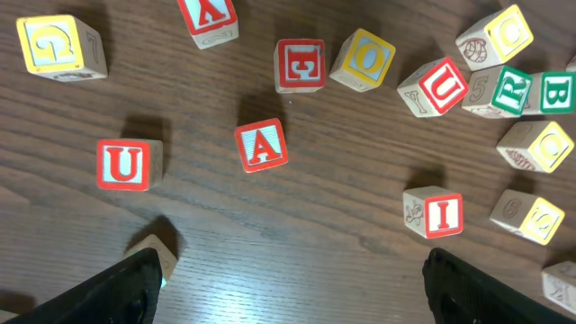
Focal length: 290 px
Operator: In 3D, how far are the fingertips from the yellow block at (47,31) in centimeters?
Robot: The straight-line distance between the gripper tips and the yellow block at (47,31) is 18.4 cm.
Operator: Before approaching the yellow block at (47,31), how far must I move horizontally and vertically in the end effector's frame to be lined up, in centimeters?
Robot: The sideways and vertical offset from the gripper's axis to the yellow block at (47,31) is 13.5 cm to the left and 6.6 cm up.
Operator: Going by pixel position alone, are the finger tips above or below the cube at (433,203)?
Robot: In the picture, the finger tips are below the cube at (433,203).
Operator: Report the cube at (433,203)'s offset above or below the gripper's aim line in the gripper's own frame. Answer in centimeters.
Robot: The up/down offset of the cube at (433,203) from the tool axis, in gripper coordinates, is 4.5 cm down.
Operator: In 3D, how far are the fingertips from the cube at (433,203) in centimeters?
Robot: The straight-line distance between the gripper tips and the cube at (433,203) is 15.2 cm.
